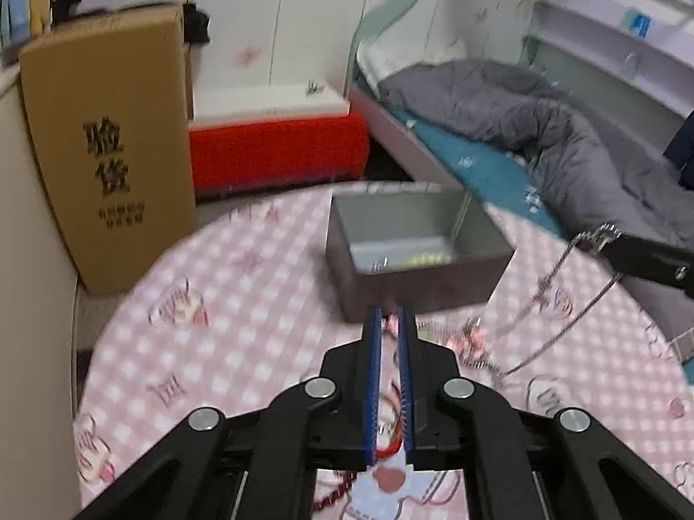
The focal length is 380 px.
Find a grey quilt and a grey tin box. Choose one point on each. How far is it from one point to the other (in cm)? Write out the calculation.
Grey quilt: at (593, 172), depth ≈ 92.2 cm
Grey tin box: at (374, 235), depth ≈ 36.6 cm
Difference in the image plane ≈ 59.8 cm
Depth difference = 92.2 - 36.6 = 55.6 cm
Total distance = √(difference in the image plane² + depth difference²) = √(59.8² + 55.6²) = 81.7 cm
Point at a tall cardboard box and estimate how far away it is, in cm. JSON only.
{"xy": [105, 85], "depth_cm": 63.8}
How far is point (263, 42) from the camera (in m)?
1.410
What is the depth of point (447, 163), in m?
1.176
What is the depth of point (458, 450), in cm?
6.5
